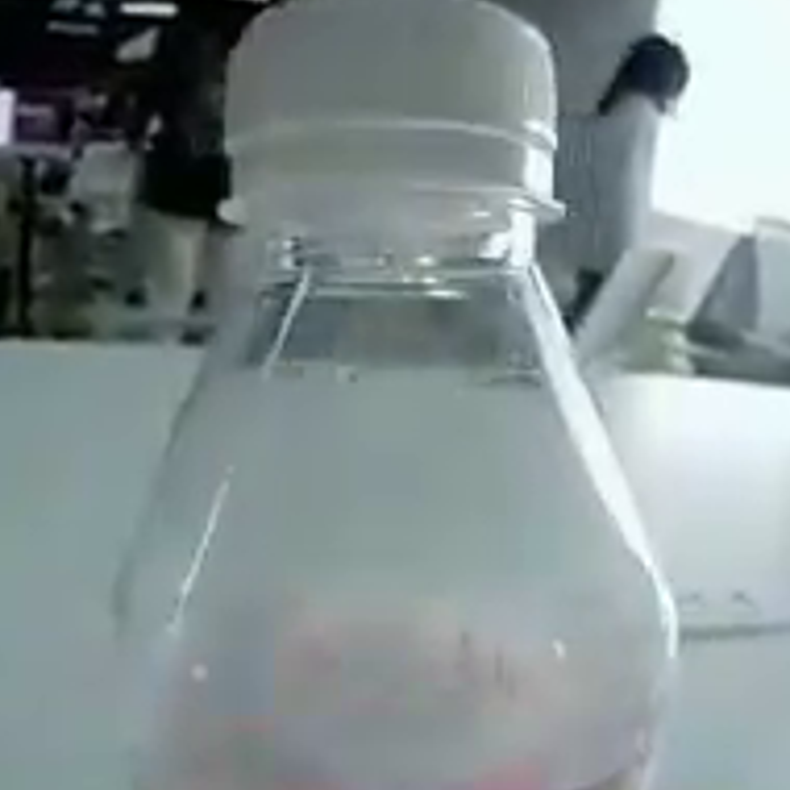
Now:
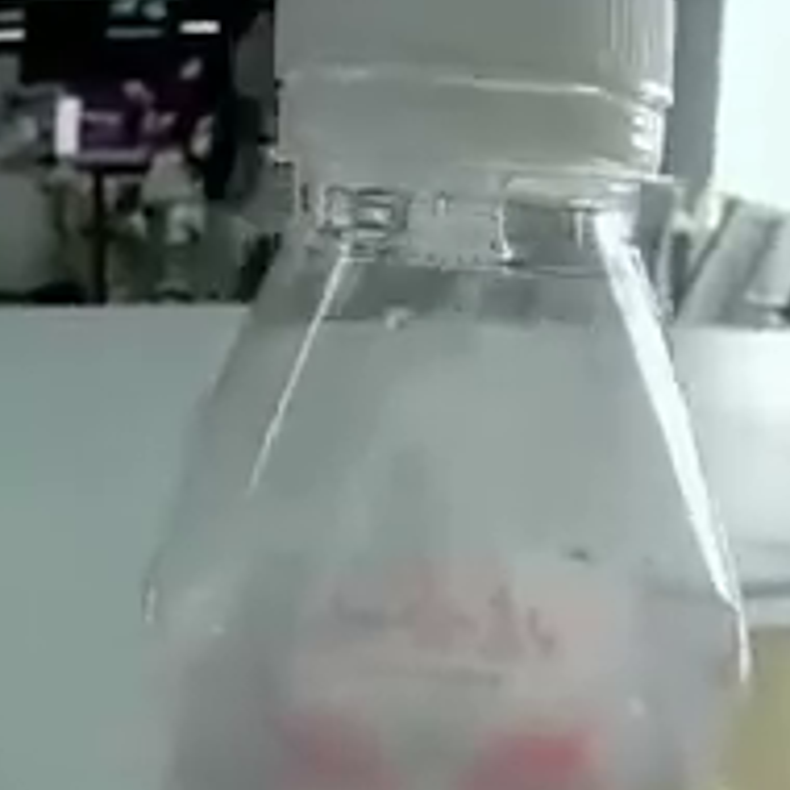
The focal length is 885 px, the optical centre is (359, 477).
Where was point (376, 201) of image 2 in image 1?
moved
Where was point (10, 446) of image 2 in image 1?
out of view
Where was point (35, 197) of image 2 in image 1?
out of view
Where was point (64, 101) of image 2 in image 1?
out of view
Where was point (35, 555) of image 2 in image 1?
out of view
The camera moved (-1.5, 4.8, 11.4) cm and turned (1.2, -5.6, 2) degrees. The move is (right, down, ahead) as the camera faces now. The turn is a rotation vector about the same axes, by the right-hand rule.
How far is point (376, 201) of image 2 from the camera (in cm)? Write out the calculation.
Match in image 1: it moved, so can't triangulate
Depth by eye ~ 6.4 cm
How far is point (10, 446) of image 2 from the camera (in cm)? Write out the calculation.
Match in image 1: out of view, so can't triangulate
Depth by eye ~ 46.3 cm
